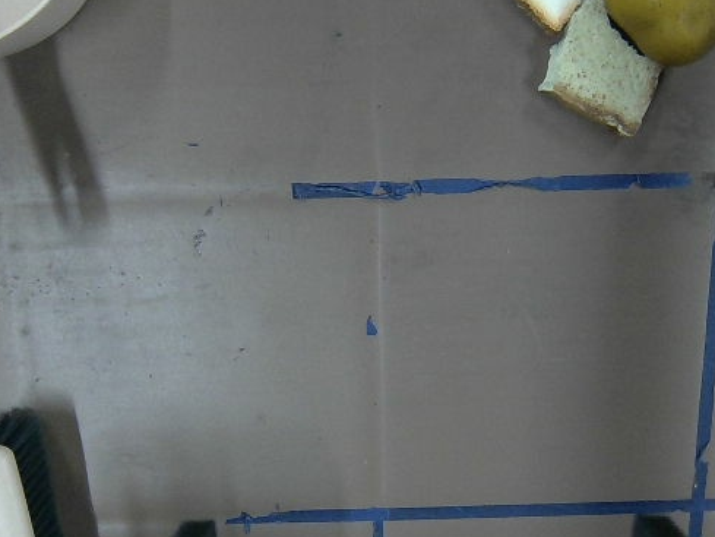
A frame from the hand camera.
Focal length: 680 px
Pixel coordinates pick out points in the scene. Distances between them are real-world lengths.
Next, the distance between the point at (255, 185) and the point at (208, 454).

about 197 millimetres

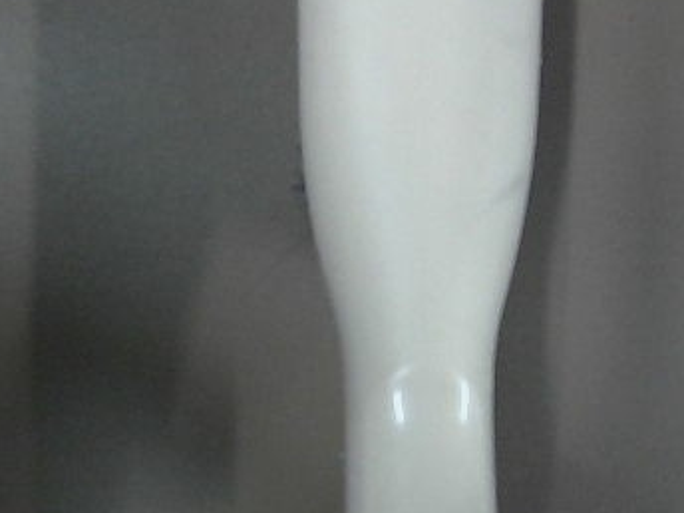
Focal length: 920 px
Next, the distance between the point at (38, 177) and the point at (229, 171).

about 40 millimetres

